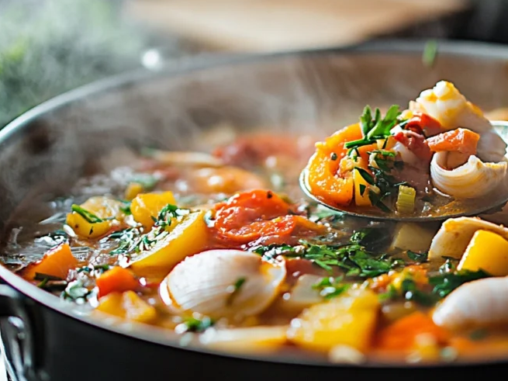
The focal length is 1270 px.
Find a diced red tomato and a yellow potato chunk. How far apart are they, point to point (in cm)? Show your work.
Diced red tomato: at (257, 219), depth ≈ 46.6 cm
Yellow potato chunk: at (337, 322), depth ≈ 39.2 cm
Gap in the image plane ≈ 4.2 cm
Depth gap = 46.6 - 39.2 = 7.4 cm
Total distance = sqrt(gap in the image plane^2 + depth gap^2) = sqrt(4.2^2 + 7.4^2) = 8.5 cm
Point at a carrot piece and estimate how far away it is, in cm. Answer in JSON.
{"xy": [331, 168], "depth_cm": 46.5}
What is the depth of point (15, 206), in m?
0.50
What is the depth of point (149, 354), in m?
0.35
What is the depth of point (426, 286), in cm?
41.6
